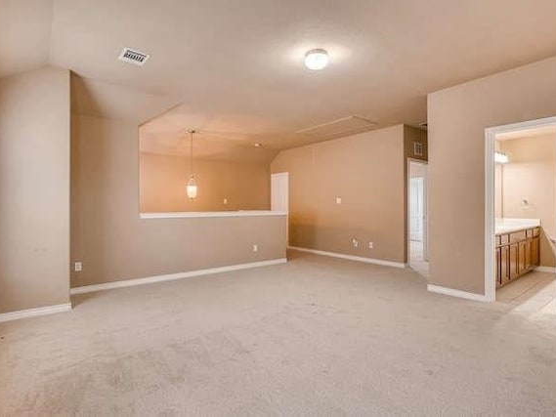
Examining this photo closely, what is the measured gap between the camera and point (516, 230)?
4.61 m

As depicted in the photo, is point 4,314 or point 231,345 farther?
point 4,314

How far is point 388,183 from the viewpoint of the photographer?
6110 millimetres

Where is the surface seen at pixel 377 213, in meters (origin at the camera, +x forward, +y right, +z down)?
(6.31, 1.95, 0.10)

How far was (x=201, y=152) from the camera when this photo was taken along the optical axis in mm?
7545

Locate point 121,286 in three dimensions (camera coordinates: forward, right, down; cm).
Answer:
(454, -225, 112)

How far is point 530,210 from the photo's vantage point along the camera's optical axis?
19.0 ft

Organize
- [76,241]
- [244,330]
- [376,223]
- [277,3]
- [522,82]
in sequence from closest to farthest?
[277,3] → [244,330] → [522,82] → [76,241] → [376,223]

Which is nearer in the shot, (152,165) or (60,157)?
(60,157)

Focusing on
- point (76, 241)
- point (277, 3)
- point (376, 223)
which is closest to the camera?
point (277, 3)

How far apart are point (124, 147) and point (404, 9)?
397 cm

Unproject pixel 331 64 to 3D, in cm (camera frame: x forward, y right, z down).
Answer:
(334, 56, -150)

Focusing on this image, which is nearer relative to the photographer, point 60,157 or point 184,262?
point 60,157

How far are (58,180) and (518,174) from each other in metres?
7.18

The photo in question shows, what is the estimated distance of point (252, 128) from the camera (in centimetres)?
606

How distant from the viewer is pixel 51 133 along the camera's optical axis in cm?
336

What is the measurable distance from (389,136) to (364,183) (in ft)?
3.34

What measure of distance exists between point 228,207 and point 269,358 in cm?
614

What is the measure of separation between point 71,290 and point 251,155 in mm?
5141

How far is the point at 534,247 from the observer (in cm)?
535

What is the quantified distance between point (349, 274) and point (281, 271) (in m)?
1.13

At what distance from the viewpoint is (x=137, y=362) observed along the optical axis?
92.9 inches

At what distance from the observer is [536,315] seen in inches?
133
